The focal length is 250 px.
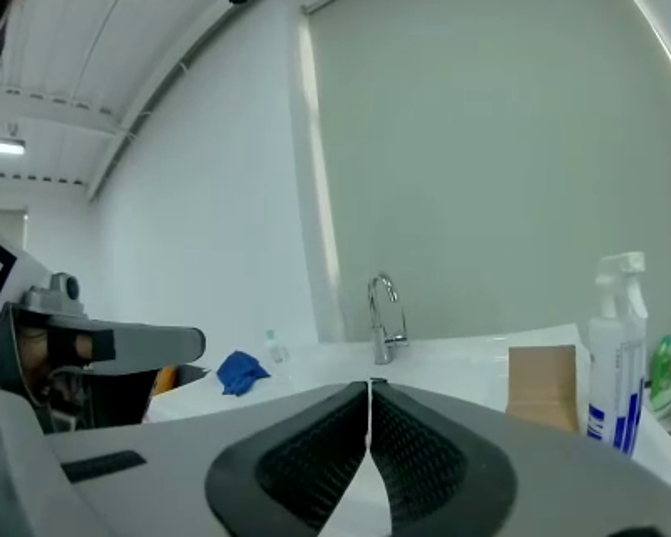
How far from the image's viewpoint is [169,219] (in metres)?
1.50

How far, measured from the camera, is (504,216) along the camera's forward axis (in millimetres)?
684

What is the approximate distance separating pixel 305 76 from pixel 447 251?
1046 mm

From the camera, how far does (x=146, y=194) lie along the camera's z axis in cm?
176.1

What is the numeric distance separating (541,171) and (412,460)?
899 millimetres

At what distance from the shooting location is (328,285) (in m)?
0.99

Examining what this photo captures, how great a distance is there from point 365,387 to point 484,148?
34.88 inches

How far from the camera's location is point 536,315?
25.41 inches

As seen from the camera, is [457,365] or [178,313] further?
[178,313]

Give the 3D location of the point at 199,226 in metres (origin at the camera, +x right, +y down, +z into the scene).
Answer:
(-0.725, -0.215, 1.281)

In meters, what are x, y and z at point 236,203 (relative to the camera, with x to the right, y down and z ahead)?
(-0.450, -0.289, 1.102)

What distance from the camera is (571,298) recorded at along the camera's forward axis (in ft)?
1.92

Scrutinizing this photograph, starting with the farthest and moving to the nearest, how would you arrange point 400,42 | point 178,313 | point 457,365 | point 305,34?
point 178,313 > point 305,34 > point 400,42 > point 457,365

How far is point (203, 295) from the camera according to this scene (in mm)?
1288

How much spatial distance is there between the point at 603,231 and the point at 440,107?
699 millimetres

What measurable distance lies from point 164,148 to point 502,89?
2060mm

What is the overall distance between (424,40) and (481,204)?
2.420 feet

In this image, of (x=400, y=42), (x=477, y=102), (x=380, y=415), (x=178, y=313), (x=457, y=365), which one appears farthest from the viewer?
(x=178, y=313)

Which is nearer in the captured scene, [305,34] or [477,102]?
[477,102]

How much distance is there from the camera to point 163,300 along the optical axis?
63.36 inches

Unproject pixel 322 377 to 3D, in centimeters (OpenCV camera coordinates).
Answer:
(-4.3, 31.5, 70.8)

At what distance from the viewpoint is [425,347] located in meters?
0.66

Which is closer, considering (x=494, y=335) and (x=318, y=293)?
(x=494, y=335)
